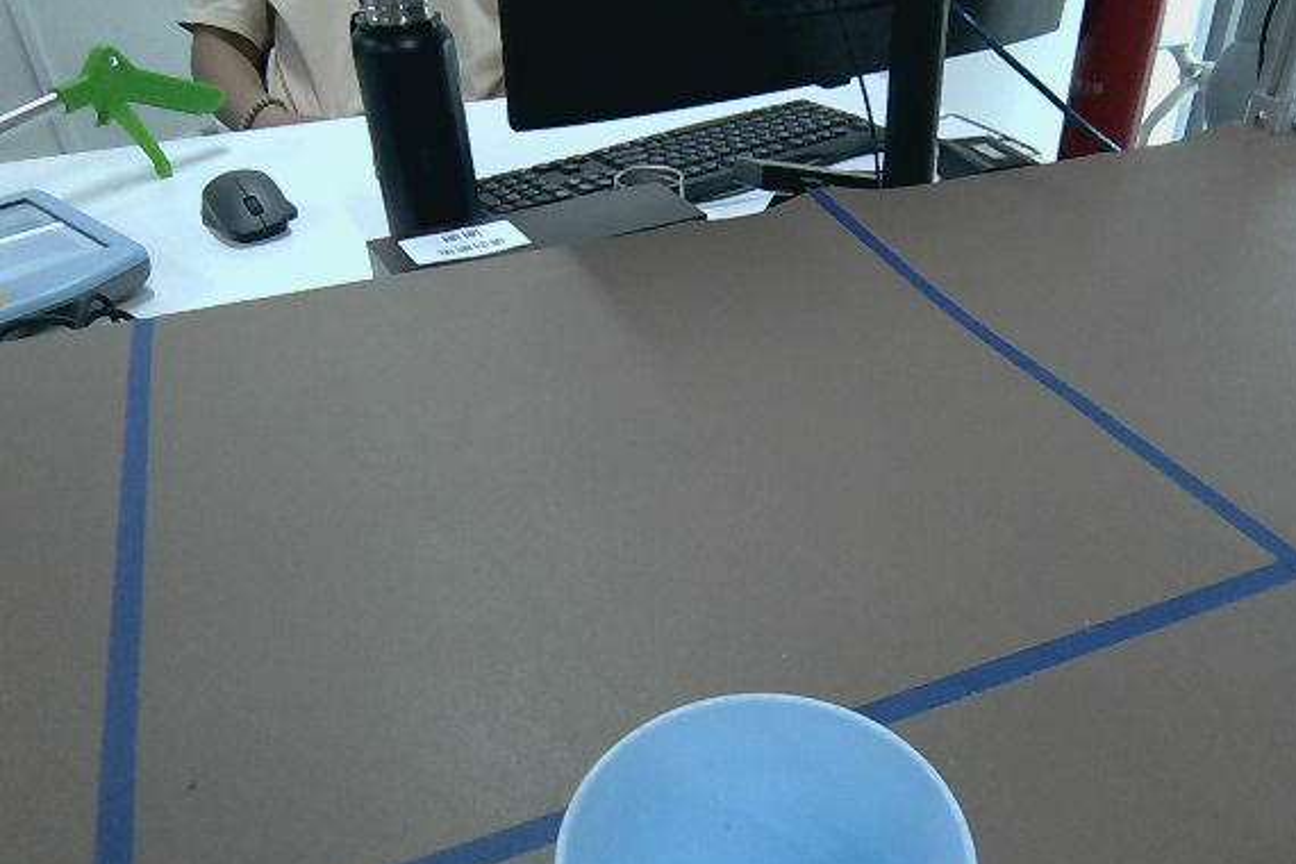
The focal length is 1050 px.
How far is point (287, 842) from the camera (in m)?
0.294
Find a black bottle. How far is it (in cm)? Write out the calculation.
Position in the image: (405, 62)
Edges: (364, 112), (461, 96)
Size in pixels = √((461 - 364)² + (112 - 96)²) = 98 px
Real size ≈ 6.7 cm
Depth = focal length · real size / size in pixels = 1050 · 6.7 / 98 = 71.8 cm
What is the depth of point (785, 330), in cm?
54.4
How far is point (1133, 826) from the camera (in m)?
0.299
